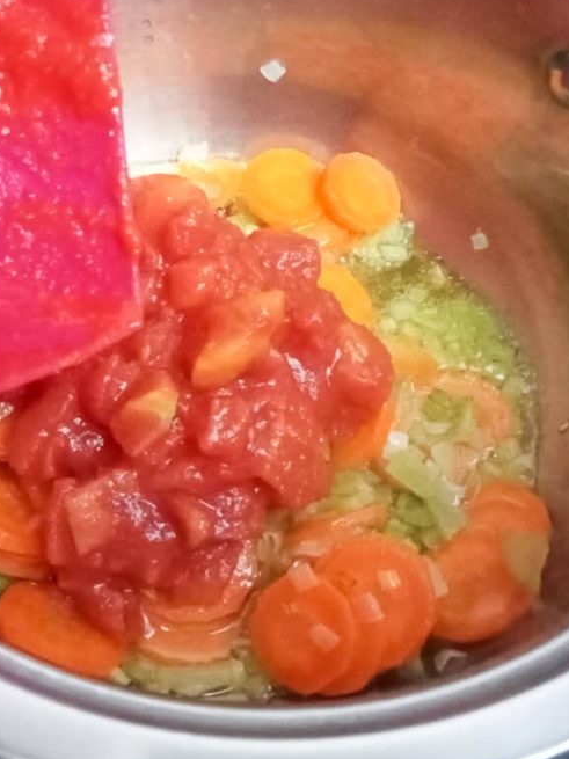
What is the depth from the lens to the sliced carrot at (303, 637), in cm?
21.2
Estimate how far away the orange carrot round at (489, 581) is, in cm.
22.4
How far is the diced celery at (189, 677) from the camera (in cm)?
22.4
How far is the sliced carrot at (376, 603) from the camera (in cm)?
21.8
